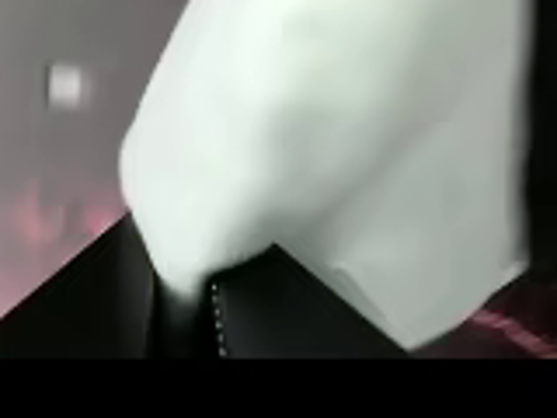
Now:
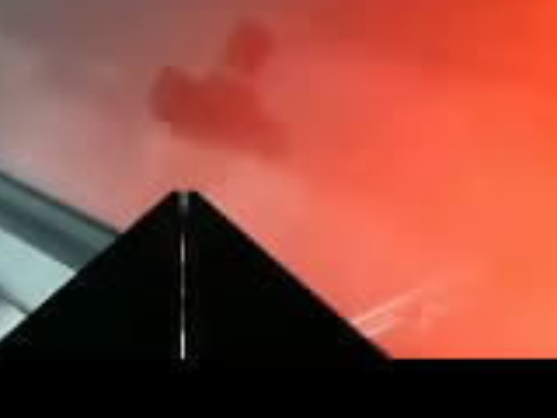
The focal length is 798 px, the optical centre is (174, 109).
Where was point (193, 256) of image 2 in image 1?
on the gripper
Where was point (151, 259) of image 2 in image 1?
on the gripper
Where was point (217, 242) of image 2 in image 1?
on the gripper
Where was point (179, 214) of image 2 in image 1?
on the gripper
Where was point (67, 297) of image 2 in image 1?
on the gripper
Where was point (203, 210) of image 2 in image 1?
on the gripper
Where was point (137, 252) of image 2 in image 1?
on the gripper
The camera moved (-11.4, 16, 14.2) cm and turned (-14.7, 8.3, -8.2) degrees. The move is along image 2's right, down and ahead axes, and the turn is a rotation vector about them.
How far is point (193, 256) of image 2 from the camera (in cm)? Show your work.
In image 1: it moves with the camera, so can't triangulate
Depth ≈ 16.5 cm
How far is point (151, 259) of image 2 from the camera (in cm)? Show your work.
In image 1: it moves with the camera, so can't triangulate
Depth ≈ 15.3 cm
